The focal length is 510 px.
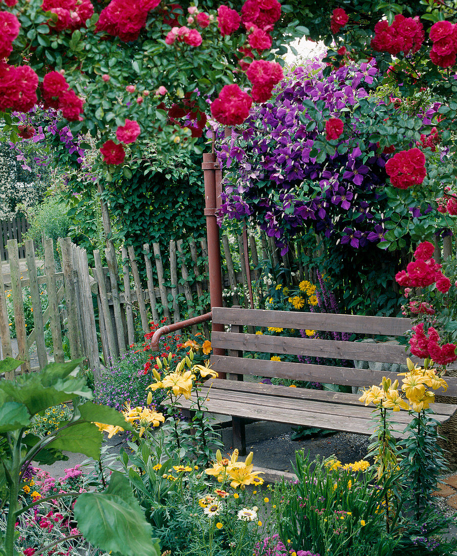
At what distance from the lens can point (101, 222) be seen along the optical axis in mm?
6332

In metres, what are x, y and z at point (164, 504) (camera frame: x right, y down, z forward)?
(-0.27, 0.96, 2.18)

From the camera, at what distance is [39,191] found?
20.0 metres

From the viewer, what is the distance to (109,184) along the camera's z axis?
208 inches

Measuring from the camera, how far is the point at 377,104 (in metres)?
2.65

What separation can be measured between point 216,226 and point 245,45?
2.85 meters

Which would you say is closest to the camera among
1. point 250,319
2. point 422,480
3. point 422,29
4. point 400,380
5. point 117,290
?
point 422,29

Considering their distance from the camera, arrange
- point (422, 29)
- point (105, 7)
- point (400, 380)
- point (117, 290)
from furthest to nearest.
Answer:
point (117, 290)
point (400, 380)
point (422, 29)
point (105, 7)

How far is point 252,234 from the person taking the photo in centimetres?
477

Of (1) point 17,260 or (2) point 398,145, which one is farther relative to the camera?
(1) point 17,260

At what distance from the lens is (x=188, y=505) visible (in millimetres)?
2076

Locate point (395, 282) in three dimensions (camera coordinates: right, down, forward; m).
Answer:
(1.25, 0.04, 3.85)

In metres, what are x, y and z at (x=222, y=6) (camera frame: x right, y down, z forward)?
(-0.02, -0.79, 1.49)

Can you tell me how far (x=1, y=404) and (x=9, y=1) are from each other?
1067 millimetres

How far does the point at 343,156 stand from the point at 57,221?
332 inches

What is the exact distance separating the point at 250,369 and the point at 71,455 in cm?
162

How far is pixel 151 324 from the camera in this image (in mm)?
4816

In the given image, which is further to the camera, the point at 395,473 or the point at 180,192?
the point at 180,192

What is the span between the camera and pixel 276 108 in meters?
3.59

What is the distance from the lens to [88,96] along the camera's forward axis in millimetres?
1509

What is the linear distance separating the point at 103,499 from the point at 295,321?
235 centimetres

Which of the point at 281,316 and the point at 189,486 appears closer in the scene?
the point at 189,486

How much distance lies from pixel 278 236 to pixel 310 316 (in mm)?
803
